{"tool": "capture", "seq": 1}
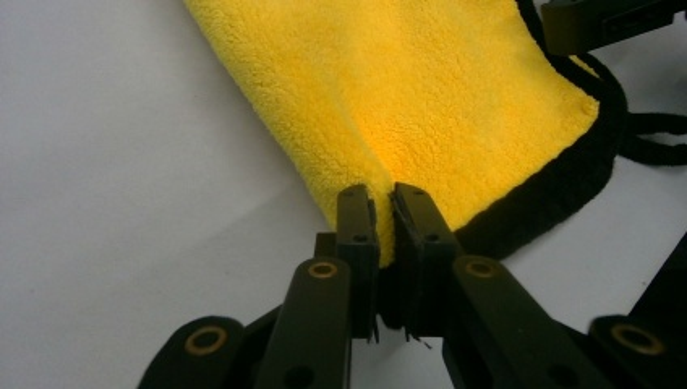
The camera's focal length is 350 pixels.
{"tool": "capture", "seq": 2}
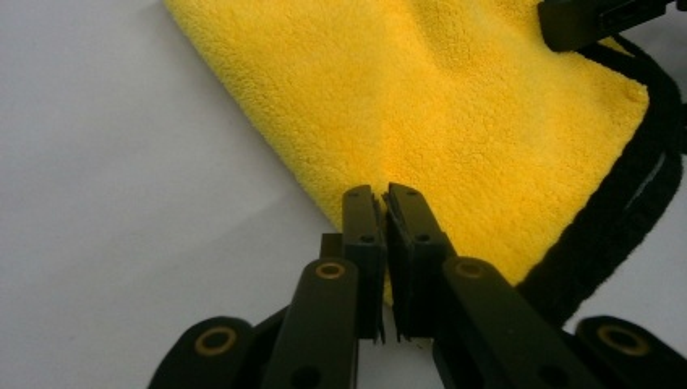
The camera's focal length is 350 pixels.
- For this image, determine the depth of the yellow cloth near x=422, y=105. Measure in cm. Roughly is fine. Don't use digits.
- twelve centimetres
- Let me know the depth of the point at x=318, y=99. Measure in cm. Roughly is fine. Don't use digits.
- eleven centimetres
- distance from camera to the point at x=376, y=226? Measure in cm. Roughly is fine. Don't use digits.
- eight centimetres
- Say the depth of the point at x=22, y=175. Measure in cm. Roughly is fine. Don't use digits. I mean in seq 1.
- twelve centimetres
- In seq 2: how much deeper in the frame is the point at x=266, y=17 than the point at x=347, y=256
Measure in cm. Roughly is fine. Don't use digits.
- five centimetres
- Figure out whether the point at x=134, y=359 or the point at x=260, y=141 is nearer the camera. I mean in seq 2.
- the point at x=134, y=359
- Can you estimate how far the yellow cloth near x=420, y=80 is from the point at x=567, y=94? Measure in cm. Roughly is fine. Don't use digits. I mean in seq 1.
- eight centimetres
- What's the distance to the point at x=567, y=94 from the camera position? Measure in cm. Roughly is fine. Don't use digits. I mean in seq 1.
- seventeen centimetres
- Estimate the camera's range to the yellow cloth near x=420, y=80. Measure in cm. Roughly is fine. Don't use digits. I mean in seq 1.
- fifteen centimetres
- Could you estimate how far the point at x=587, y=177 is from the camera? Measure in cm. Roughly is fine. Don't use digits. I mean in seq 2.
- eleven centimetres
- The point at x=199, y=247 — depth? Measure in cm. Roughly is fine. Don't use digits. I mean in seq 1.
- twelve centimetres
